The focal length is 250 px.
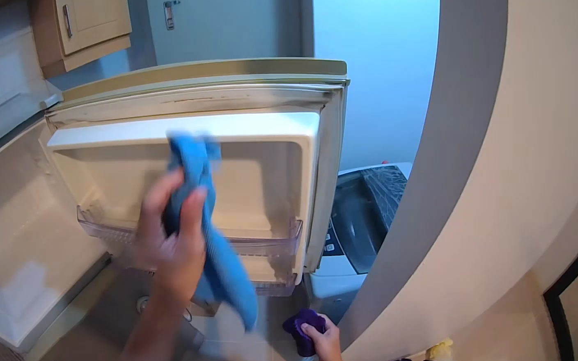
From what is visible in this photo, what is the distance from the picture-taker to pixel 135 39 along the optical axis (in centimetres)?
90.2

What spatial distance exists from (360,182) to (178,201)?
0.827 m

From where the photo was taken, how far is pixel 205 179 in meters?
0.209

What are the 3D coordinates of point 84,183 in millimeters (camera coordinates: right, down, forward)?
(-390, 14, 367)

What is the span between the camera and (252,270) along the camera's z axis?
527 millimetres

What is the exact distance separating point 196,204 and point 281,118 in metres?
0.151

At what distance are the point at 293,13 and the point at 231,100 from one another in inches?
37.74

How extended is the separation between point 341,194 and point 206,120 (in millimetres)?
705

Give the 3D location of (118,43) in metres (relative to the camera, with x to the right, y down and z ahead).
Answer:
(-0.579, -0.476, 0.626)

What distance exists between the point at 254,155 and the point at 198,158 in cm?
17.6

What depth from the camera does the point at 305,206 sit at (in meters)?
0.346

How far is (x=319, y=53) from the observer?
81.1cm

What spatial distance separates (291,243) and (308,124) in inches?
7.14

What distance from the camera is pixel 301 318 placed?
468 millimetres

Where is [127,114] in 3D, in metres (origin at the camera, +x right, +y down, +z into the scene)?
(-0.233, -0.095, 0.302)

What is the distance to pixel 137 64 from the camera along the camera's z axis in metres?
0.975

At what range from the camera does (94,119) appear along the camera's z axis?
0.301m

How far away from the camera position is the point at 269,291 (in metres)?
0.493
